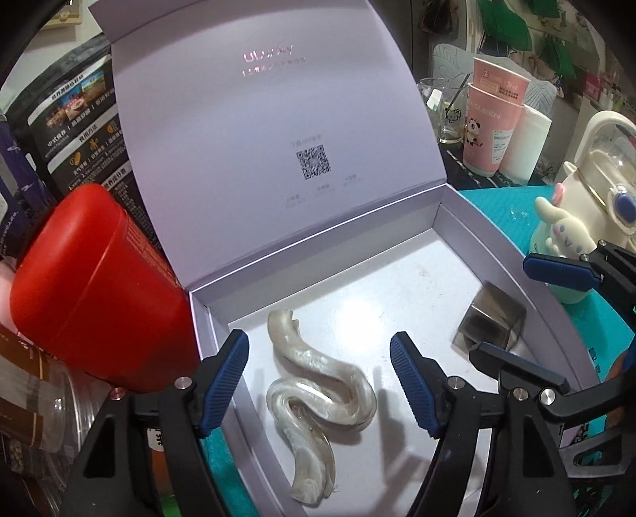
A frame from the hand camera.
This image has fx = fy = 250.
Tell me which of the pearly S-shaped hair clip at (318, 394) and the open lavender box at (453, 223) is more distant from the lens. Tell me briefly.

Farther: the open lavender box

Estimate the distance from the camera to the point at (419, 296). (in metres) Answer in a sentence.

Its depth is about 0.183 m.

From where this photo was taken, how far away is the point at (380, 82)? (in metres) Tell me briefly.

Roughly 0.139 m from the viewpoint.

